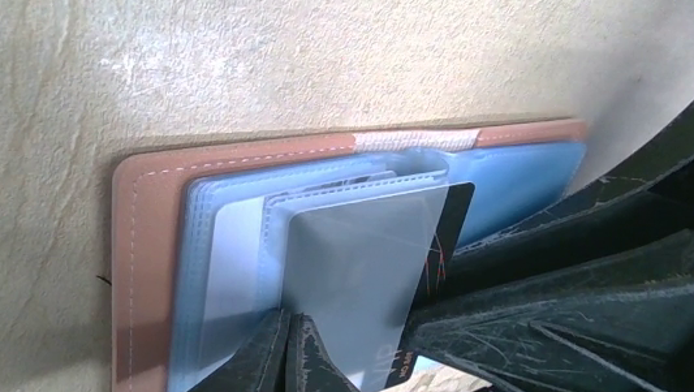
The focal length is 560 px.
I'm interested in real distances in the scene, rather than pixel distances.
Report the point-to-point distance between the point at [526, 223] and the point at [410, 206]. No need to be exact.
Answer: 2 in.
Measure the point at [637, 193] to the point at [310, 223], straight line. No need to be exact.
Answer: 4 in.
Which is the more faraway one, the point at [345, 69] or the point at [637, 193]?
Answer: The point at [637, 193].
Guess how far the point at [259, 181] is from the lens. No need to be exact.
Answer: 5 in.
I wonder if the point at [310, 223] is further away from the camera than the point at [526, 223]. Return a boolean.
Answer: False
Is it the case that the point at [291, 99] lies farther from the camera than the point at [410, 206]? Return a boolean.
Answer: False
